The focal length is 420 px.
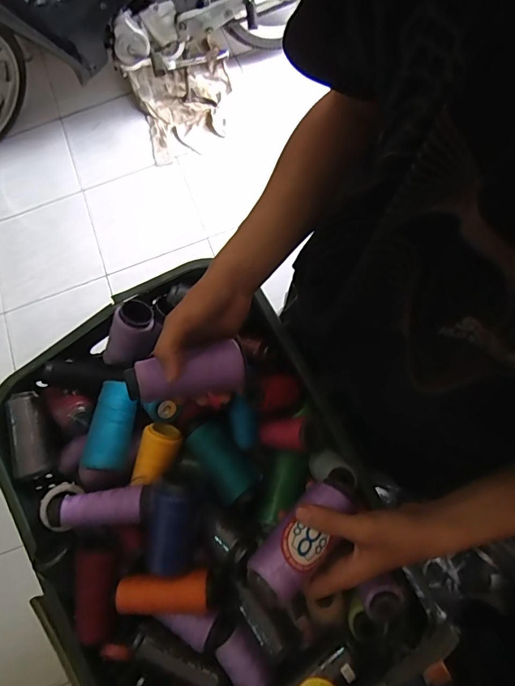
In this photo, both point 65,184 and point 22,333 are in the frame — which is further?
point 65,184

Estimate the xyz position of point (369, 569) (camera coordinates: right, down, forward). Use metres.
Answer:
(0.095, 0.193, 0.358)

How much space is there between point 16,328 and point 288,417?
1.300m

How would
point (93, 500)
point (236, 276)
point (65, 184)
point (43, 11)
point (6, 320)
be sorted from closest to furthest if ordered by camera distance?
point (236, 276)
point (93, 500)
point (43, 11)
point (6, 320)
point (65, 184)

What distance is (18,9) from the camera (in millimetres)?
1235

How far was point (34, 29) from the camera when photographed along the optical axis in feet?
4.209

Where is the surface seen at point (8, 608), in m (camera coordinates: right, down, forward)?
(-0.738, 0.787, 1.248)

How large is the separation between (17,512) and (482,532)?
54.0cm

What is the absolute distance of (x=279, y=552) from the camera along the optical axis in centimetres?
36.3

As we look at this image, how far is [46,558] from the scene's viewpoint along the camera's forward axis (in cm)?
48.5

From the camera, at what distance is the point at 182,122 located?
171.4 centimetres

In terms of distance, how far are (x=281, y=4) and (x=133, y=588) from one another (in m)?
1.821

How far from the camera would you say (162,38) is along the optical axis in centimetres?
148.7

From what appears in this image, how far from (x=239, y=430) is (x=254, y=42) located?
1713 mm

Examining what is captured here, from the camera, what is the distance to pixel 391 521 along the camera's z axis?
0.359 meters

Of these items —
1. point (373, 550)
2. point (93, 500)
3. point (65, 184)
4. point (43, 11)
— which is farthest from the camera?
point (65, 184)

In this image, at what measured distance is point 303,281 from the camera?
1.482 ft

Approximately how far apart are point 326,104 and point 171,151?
145.9 centimetres

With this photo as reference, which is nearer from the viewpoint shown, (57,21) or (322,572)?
(322,572)

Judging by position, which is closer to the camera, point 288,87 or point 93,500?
point 93,500

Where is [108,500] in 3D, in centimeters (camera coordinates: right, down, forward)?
(-17.4, 18.5, 49.4)

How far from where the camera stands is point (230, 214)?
1.624 m

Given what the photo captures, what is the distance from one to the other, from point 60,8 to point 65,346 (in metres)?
1.265
